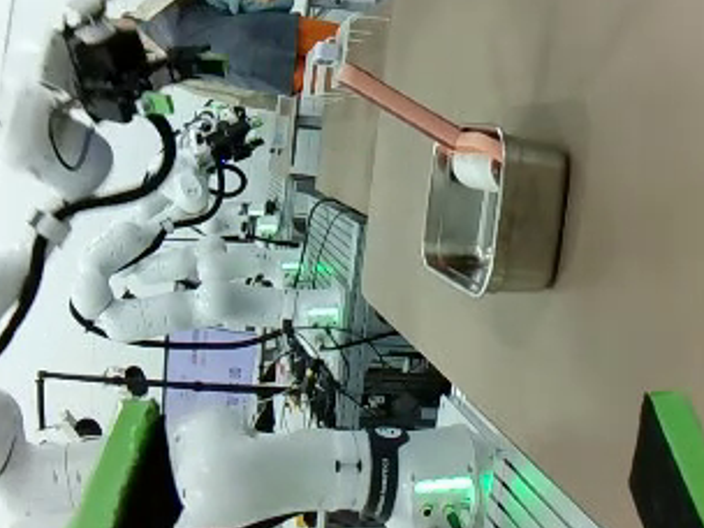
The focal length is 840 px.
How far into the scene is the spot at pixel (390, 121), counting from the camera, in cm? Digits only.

116.4

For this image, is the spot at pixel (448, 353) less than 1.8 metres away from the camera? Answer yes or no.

yes

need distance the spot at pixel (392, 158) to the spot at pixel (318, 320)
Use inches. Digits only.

46.0

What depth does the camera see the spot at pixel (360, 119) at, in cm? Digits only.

223.6

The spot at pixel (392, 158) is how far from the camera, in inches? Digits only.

44.2

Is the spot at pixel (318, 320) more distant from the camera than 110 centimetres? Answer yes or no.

yes

